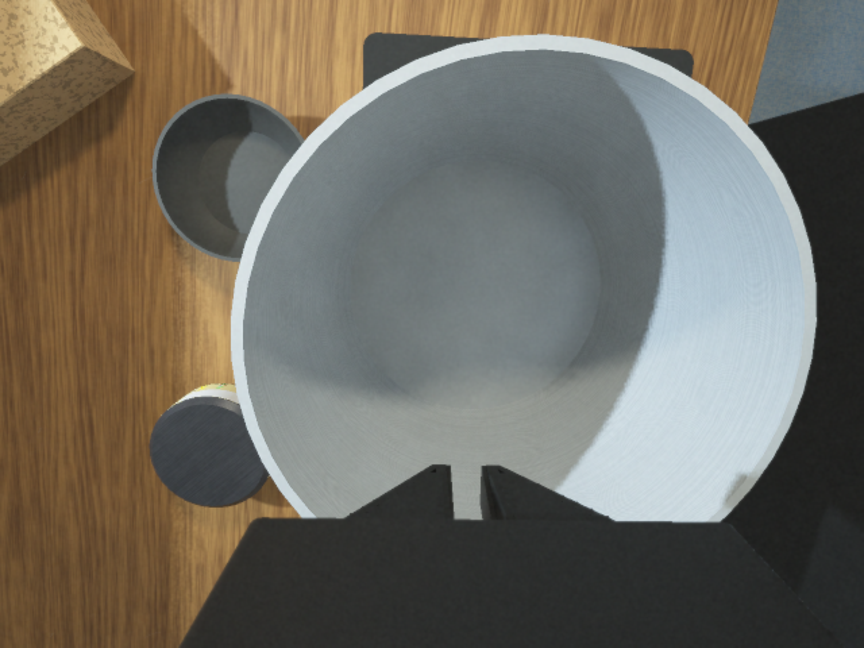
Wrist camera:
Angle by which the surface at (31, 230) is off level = 0 degrees
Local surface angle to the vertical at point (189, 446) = 90 degrees
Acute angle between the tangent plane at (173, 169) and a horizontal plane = 61 degrees
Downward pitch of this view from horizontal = 77 degrees
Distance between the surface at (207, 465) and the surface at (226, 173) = 0.200 m
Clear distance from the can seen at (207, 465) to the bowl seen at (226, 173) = 0.094 m
